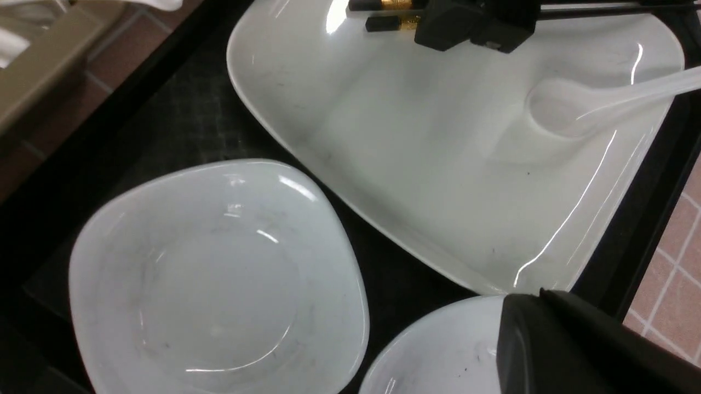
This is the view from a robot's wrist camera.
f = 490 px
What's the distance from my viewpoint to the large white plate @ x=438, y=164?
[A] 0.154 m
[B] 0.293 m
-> B
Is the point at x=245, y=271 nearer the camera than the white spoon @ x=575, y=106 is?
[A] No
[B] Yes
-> B
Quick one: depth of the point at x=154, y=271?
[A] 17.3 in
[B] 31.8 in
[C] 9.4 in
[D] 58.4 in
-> C
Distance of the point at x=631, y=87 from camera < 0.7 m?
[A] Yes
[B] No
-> A
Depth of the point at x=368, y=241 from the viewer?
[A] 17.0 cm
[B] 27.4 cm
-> B
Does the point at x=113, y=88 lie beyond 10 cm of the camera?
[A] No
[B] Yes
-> B
